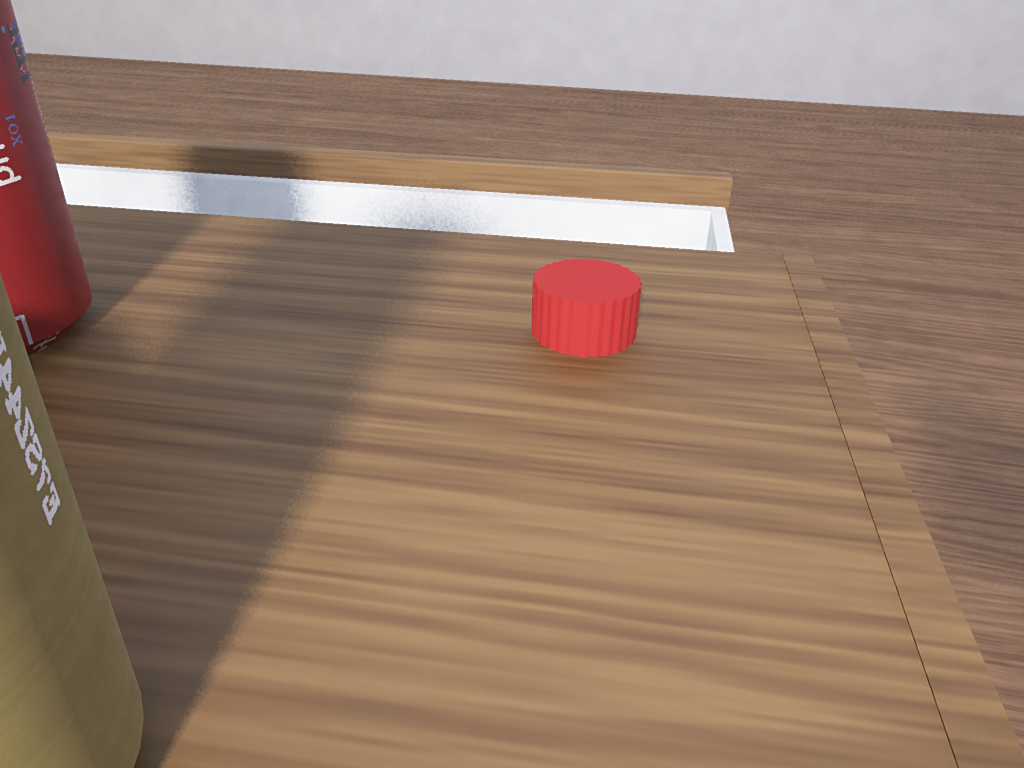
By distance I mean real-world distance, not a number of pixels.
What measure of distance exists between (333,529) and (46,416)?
3.17 inches

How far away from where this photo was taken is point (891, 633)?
0.502 ft

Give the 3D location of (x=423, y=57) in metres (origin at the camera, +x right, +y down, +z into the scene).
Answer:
(-0.303, -1.117, 2.767)

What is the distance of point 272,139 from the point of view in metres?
2.08

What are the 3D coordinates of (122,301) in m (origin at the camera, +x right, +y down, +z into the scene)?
(-0.130, -0.028, 0.270)

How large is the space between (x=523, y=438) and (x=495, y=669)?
0.07 metres

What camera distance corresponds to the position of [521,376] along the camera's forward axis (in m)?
0.23

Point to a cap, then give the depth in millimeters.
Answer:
(585,307), 234 millimeters

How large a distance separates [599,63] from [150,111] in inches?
54.72

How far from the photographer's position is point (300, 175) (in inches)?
19.04

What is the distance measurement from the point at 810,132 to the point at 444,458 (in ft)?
7.59

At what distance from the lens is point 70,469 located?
0.19 metres

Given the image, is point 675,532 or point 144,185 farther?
point 144,185

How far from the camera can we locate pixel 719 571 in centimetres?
16.6

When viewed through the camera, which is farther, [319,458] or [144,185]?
[144,185]

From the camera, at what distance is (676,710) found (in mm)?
138

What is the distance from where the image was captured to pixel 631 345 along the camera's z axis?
0.819 ft

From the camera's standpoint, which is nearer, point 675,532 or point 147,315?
point 675,532
